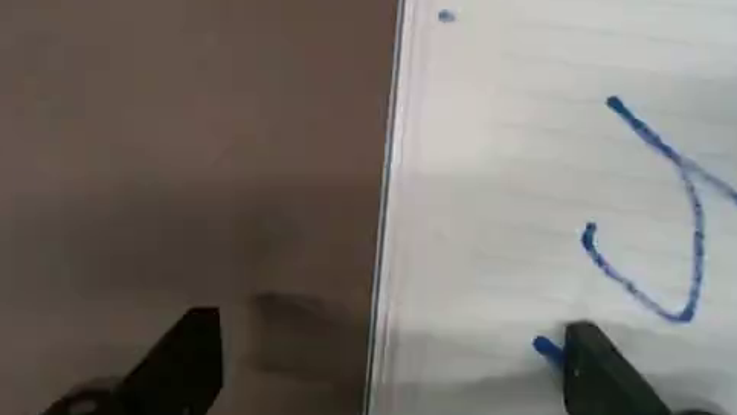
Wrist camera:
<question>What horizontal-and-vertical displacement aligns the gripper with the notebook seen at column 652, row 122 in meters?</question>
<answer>right by 0.060 meters / up by 0.054 meters</answer>
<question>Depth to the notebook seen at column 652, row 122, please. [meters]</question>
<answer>approx. 0.136 meters</answer>
